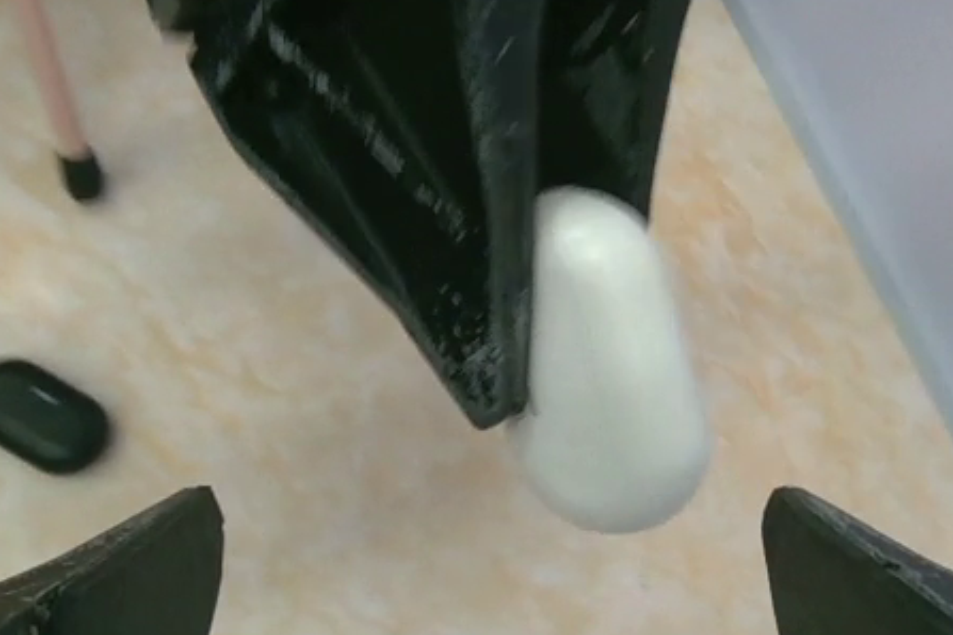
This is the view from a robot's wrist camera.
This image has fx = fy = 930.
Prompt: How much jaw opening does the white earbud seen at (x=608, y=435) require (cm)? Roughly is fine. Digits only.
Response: 3

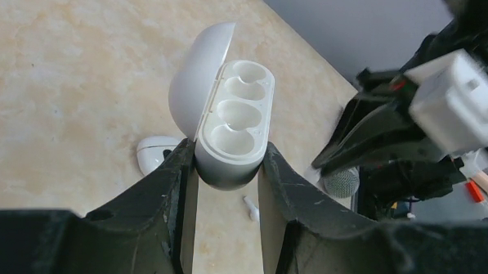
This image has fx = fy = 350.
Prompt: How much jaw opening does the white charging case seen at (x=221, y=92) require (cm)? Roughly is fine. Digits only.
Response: 4

